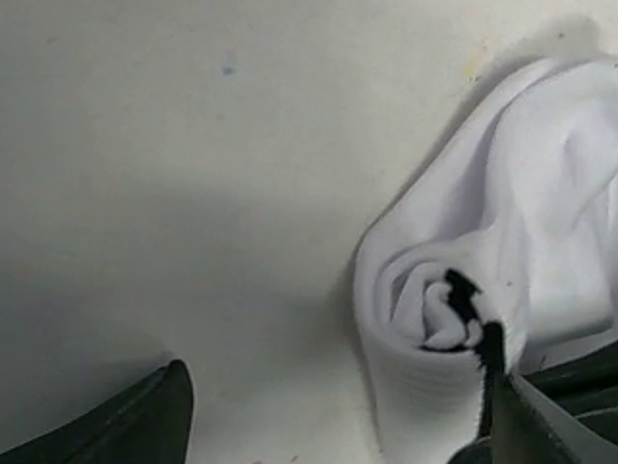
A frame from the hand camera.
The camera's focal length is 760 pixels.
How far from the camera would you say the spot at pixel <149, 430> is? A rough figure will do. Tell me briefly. In camera coordinates, the spot at pixel <149, 430> has a depth of 5in.
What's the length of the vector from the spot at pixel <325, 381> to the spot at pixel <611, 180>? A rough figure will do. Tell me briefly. Straight-line distance, the spot at pixel <325, 381> to the spot at pixel <611, 180>: 4in.
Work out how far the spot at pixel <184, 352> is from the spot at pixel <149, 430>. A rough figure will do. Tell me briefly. The Euclidean distance from the spot at pixel <184, 352> to the spot at pixel <149, 430> measures 1in.
